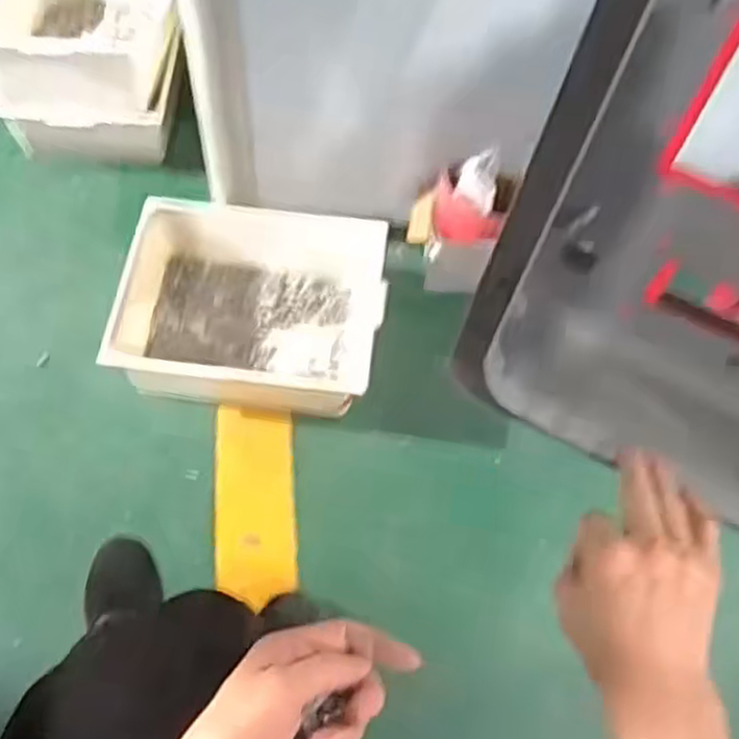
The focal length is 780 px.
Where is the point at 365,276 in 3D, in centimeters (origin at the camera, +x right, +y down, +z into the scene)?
(-1.1, -13.4, 120.4)

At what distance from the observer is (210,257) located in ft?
4.025

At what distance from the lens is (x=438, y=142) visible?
1.116 meters

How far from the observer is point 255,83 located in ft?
3.392

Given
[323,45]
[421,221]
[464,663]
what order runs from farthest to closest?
[421,221] > [323,45] > [464,663]

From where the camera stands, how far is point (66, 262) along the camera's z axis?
128.2cm

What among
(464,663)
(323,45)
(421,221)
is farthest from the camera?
(421,221)

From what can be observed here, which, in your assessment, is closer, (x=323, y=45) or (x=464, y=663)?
(x=464, y=663)

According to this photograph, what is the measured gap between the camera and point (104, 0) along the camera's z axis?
140.4 cm

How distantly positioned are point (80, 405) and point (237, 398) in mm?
218

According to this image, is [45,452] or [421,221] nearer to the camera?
[45,452]

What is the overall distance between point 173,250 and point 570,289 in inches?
29.53

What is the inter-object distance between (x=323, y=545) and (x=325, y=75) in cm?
60.4

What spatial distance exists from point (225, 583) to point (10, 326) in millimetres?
526

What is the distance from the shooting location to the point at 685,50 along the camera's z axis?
19.06 inches

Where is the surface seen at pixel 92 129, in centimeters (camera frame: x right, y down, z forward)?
(-44.8, -37.7, 127.8)

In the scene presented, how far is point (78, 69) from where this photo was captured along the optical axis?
122.0cm

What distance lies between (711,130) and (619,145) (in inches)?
32.15

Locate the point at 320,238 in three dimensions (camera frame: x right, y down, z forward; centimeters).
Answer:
(-8.0, -19.4, 122.0)

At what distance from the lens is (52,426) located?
1.070 m

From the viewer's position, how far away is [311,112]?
108.1cm

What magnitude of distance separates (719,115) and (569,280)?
796 millimetres
